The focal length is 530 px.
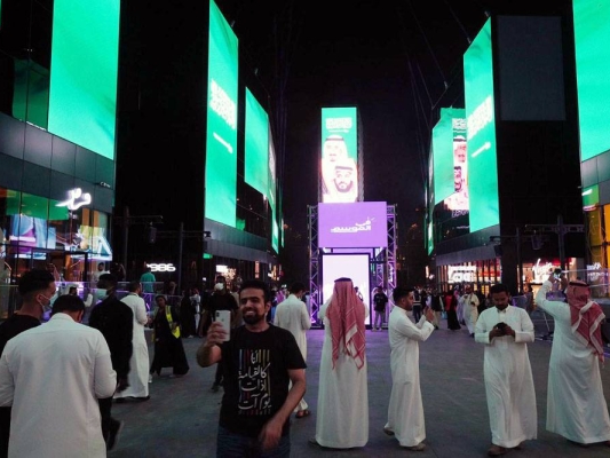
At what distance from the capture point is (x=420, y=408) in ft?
20.0

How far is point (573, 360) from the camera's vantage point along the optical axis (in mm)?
6171

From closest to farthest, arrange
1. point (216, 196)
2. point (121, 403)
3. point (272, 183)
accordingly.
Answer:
1. point (121, 403)
2. point (216, 196)
3. point (272, 183)

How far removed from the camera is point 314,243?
2314 centimetres

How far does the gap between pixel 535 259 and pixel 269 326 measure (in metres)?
38.3

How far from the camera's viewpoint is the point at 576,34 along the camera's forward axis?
27.1 meters

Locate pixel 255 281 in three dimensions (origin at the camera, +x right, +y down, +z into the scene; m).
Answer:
(-0.30, 0.32, 3.32)

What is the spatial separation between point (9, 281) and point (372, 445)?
45.9 feet

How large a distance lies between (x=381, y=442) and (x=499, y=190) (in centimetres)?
3415

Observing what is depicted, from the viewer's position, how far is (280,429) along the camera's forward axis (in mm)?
2852

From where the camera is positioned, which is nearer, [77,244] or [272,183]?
[77,244]

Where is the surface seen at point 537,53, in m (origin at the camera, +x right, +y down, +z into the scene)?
(16.71, -12.63, 38.03)

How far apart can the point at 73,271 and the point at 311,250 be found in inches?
411

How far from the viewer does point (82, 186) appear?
23.5 metres

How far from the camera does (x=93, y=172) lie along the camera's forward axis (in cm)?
2434

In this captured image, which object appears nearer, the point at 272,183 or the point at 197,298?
the point at 197,298

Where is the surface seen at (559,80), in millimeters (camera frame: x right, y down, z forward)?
(18169, -10596, 37774)

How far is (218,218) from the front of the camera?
3761 cm

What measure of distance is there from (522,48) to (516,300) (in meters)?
23.2

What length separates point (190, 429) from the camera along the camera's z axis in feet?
22.2

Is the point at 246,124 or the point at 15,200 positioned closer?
the point at 15,200

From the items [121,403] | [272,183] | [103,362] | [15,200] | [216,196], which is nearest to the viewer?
[103,362]

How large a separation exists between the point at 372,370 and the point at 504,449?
5.67 meters
